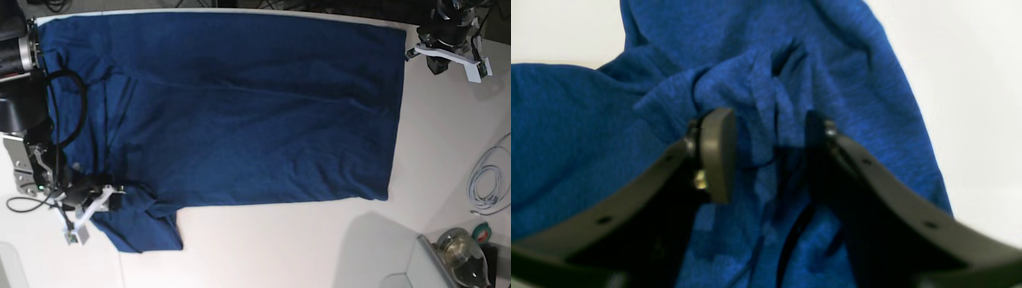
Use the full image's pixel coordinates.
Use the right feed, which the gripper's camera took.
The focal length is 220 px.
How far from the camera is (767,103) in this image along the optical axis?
4.63 inches

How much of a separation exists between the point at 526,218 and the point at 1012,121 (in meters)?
0.34

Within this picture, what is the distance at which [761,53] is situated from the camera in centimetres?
12.2

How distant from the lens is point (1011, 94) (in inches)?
4.87

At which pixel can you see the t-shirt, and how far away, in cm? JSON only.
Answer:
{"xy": [591, 140], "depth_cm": 15.4}

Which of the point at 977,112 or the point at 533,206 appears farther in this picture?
the point at 533,206

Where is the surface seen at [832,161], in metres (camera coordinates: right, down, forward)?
(0.026, 0.007, 0.087)

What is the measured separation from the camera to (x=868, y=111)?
0.393 ft

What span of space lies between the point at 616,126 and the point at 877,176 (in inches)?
6.43

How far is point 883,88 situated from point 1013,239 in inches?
4.82

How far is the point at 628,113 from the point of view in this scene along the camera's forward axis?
5.84 inches

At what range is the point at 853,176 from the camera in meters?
0.07

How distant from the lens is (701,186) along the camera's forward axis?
9.1 cm

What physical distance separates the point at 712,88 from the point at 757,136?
0.04 m

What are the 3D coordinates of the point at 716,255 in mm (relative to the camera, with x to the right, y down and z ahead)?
(-31, 68, 134)

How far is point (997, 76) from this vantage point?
12.5 centimetres
